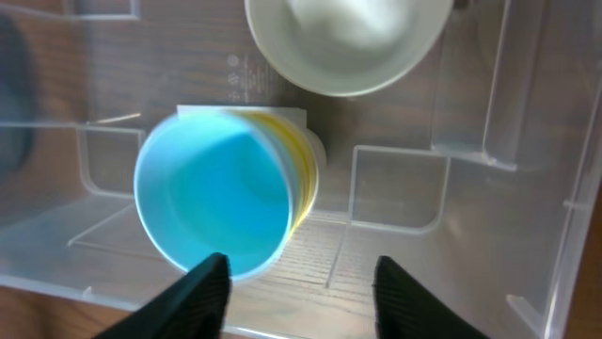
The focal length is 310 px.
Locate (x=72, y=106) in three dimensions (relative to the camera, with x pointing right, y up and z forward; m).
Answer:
(-0.237, 0.064, 0.317)

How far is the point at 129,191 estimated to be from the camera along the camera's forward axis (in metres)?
0.321

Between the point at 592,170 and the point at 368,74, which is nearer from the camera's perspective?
the point at 368,74

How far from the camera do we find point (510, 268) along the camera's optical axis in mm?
253

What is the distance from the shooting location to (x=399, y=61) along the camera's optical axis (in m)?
0.192

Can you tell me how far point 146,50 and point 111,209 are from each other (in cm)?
17.4

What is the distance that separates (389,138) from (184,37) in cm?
20.3

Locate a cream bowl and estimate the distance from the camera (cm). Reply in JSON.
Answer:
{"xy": [348, 42], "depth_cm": 23.2}

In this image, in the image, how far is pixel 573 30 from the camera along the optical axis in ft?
0.701

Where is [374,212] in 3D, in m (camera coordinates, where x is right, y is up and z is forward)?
(0.067, -0.039, 0.268)

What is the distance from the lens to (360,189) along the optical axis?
26.7 cm

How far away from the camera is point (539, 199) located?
0.238 meters

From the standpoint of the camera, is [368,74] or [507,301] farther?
[507,301]

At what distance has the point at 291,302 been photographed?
0.996 feet

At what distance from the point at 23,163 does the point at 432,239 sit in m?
0.444

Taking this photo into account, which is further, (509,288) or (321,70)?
(509,288)

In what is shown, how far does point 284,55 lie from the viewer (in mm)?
204

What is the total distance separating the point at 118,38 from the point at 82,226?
0.212m
